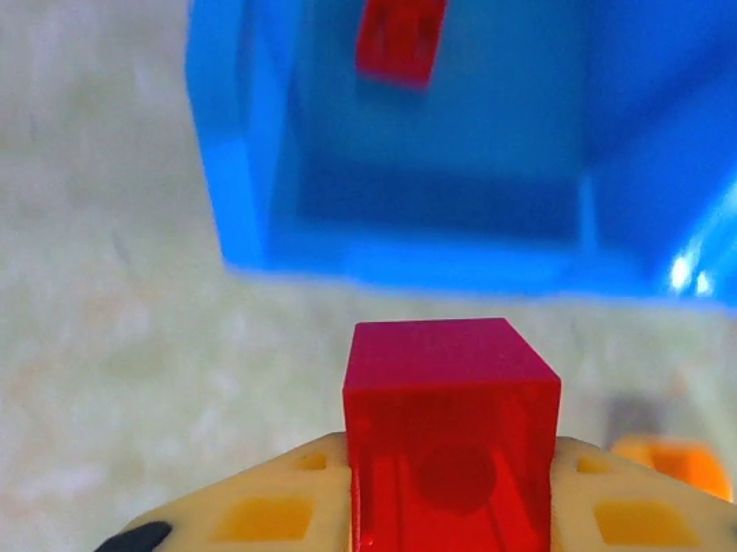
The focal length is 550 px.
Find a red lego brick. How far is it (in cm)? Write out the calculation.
Location: (451, 402)
Endpoints: (349, 457), (552, 448)
Apparent size = √((552 − 349)² + (457 − 448)²) = 203 px
True size ≈ 2.9 cm
Distance from the camera = focal length × true size ÷ apparent size = 550 × 2.9 ÷ 203 = 7.9 cm
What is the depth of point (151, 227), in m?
0.22
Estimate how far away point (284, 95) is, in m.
0.19
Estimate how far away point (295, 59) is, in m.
0.21
